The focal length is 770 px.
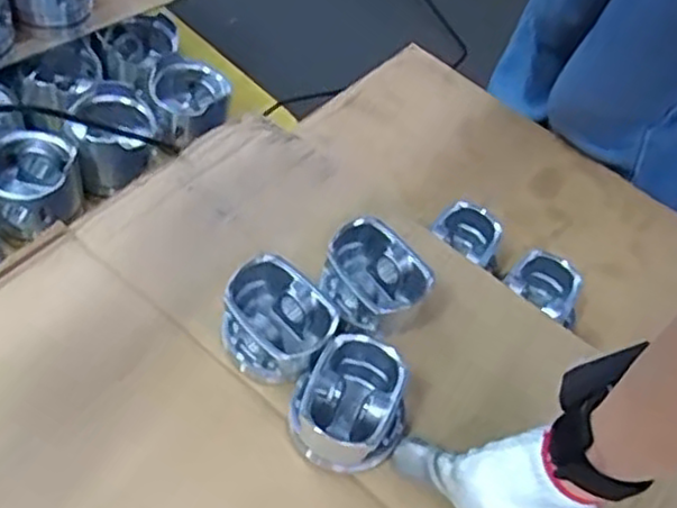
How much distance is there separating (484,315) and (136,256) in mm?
263

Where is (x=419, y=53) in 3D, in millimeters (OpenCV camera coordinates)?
(86, -212, 810)

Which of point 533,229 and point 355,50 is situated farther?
point 355,50

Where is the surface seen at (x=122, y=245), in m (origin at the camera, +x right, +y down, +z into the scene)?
(-0.158, -0.006, 0.570)

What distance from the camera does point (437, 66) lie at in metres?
0.804

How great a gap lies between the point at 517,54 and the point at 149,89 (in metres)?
0.461

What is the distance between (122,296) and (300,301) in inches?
5.07

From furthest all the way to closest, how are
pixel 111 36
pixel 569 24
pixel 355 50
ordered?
pixel 355 50
pixel 111 36
pixel 569 24

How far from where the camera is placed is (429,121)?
2.518 ft

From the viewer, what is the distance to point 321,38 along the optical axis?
6.715 feet

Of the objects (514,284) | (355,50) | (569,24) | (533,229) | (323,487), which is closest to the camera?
(323,487)

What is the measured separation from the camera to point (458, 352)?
0.555 metres

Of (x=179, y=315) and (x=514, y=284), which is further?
(x=514, y=284)

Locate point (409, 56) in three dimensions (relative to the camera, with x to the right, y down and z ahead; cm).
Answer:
(7.5, -20.8, 80.9)

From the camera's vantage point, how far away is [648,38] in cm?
63.7

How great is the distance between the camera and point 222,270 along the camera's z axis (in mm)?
556

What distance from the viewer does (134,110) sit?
925 millimetres

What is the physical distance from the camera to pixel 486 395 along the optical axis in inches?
21.10

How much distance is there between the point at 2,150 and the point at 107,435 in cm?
51.4

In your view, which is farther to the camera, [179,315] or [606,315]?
[606,315]

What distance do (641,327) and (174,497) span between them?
415 mm

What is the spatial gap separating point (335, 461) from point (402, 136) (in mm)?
367

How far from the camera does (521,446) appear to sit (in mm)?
447
